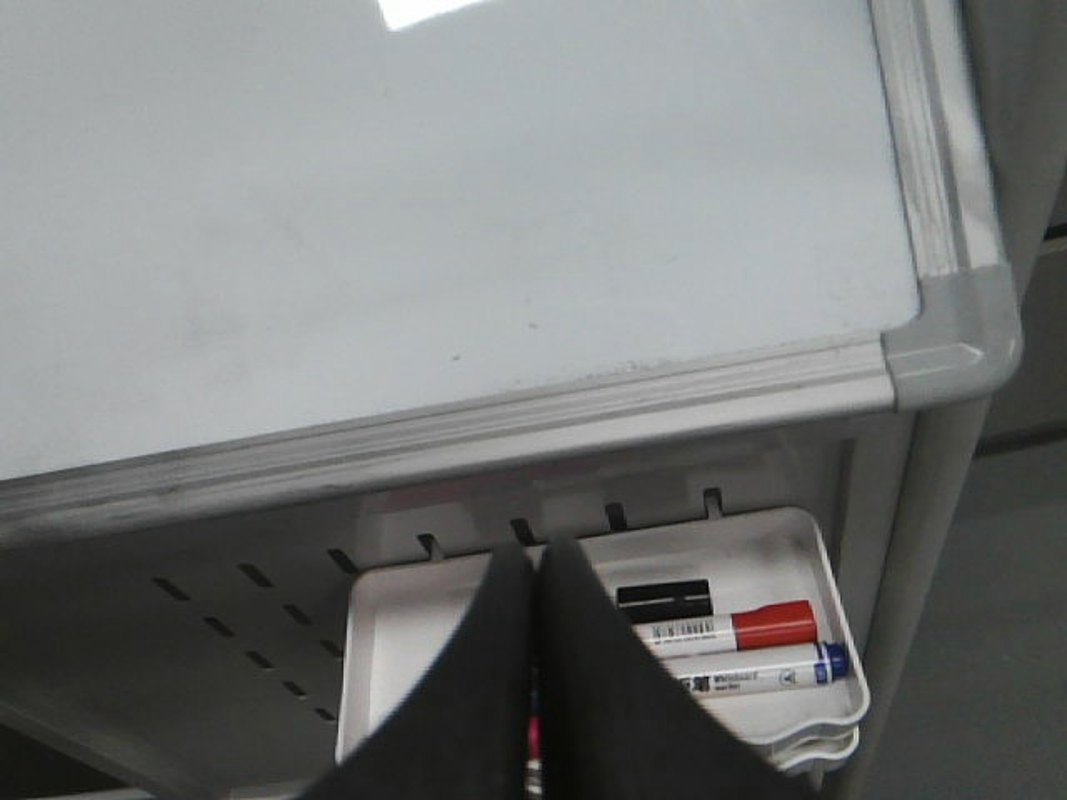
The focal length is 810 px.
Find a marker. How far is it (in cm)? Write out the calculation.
Location: (797, 665)
Endpoints: (755, 653), (759, 692)
Apparent span = sqrt((759 - 755)^2 + (692 - 653)^2) = 39 px
Real span: about 1.4 cm
Depth = focal length * real span / apparent span = 810 * 1.4 / 39 = 29.1 cm
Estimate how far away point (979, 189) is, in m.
0.19
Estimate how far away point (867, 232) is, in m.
0.20
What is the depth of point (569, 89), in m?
0.20
